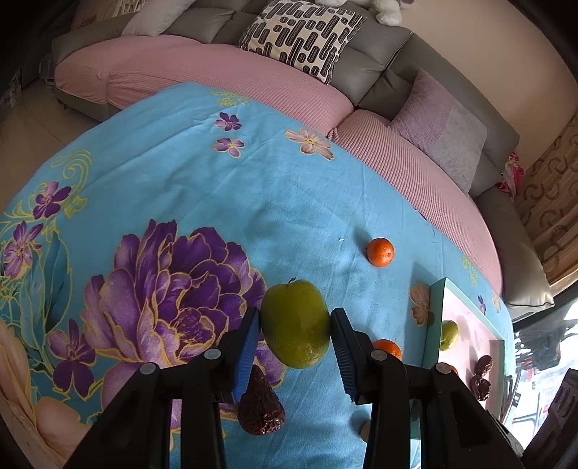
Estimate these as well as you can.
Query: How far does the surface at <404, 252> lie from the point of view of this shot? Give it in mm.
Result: 298 mm
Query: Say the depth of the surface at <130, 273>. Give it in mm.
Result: 142 mm
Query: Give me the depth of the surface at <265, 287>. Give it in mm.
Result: 189 mm
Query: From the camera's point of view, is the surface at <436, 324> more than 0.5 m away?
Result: no
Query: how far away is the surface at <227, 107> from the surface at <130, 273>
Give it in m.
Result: 0.294 m
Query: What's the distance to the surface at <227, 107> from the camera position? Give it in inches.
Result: 11.4 in
